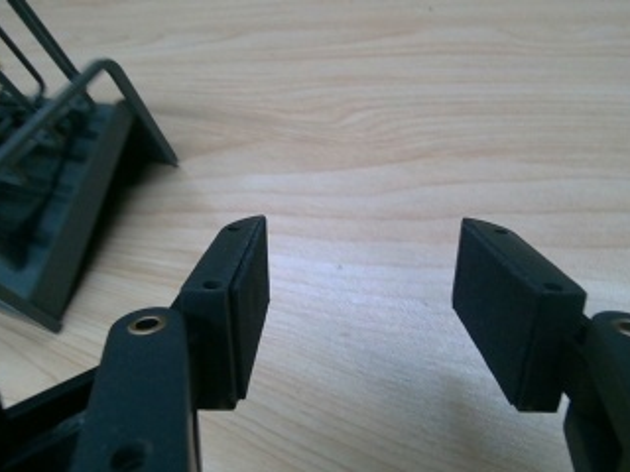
### How far away from the viewer does point [126, 307] sit? Roughly is fine.
0.17 m

### Now determine: point [302, 136] or point [361, 272], which is farther from the camera?
Point [302, 136]

### What's the z-distance of point [4, 221] from the camera? Roughly is fine.
0.17 m

